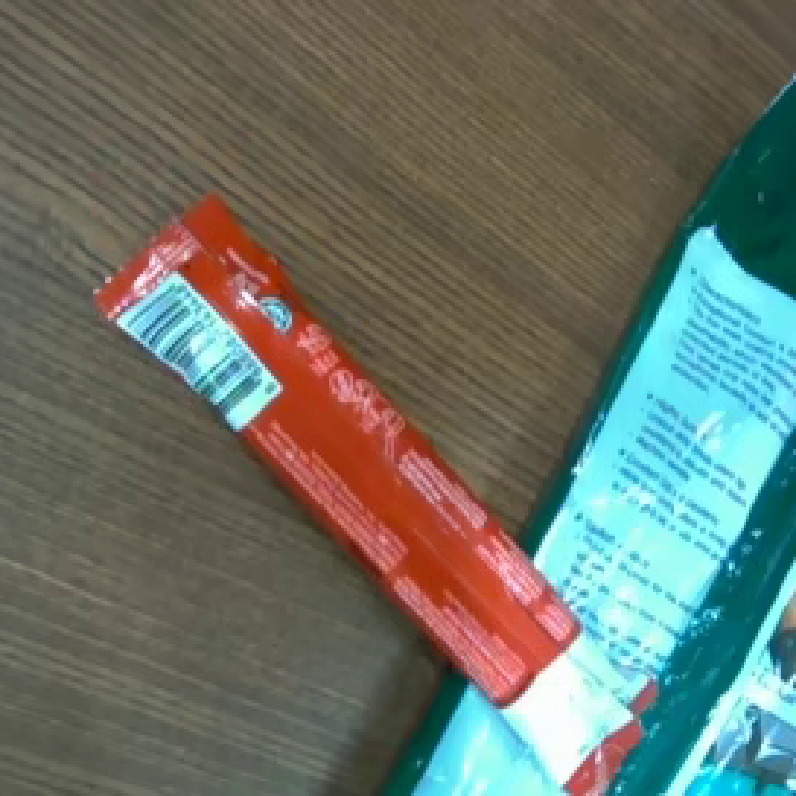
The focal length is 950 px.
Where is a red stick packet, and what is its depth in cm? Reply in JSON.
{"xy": [199, 295], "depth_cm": 19.3}
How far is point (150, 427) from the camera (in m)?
0.20
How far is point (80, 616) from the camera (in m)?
0.19
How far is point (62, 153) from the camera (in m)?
0.18
